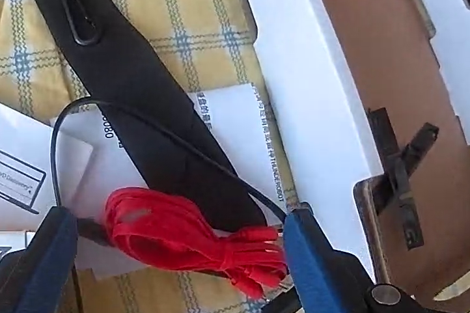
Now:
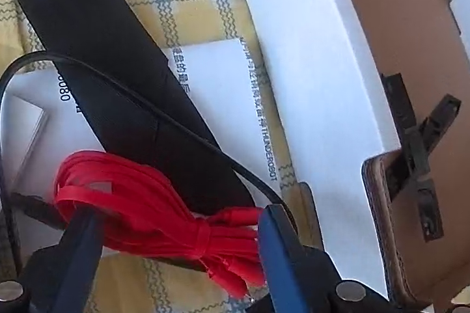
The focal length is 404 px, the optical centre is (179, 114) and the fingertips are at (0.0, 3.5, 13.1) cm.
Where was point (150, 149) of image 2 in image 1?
[181, 181]
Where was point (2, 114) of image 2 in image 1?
[58, 150]
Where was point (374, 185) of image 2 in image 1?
[363, 202]
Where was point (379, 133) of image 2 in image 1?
[367, 161]
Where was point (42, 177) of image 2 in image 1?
[92, 202]
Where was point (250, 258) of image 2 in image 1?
[269, 267]
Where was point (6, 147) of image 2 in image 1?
[62, 178]
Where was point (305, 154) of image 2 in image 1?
[306, 179]
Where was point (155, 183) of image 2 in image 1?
[187, 210]
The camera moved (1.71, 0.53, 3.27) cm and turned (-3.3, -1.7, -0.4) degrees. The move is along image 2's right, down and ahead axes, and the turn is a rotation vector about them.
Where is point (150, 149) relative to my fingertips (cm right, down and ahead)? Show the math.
Same point in image 1: (181, 181)
Lens distortion: small
With the camera's turn undone = (181, 181) rotated by (3.3, 1.7, 0.4) degrees = (193, 157)
Disparity in x = 193 - 150 = 43 px
Pixels from centre = 193 - 179 = 14 px
Depth = (focal length × move right - pixels from centre × move ahead) / disparity = (404 × 1.71 - 14 × 3.27) / 43 = (690.84 - 45.78) / 43 = 645.06 / 43 = 15.0 cm
Right of the camera = (x - centre x) × depth / focal length = (150 - 179) × 15.0 / 404 = -1.1 cm
Down from the camera = (y - centre y) × depth / focal length = (149 - 114) × 15.0 / 404 = 1.3 cm
From the fingertips = (right, down, depth) - fingertips = (-1.1, 1.3, 15.0) - (0.0, 3.5, 13.1) = (-1.1, -2.2, 1.9) cm
Between the fingers? no
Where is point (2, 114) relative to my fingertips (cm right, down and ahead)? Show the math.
Same point in image 1: (58, 150)
Lens distortion: too large to triangulate
Depth by eye ≈ 13.9 cm
Right of the camera ≈ -6.5 cm
Down from the camera ≈ 0.0 cm
From the fingertips = (right, down, depth) - fingertips = (-6.5, 0.0, 13.9) - (0.0, 3.5, 13.1) = (-6.5, -3.5, 0.8) cm
Between the fingers? no
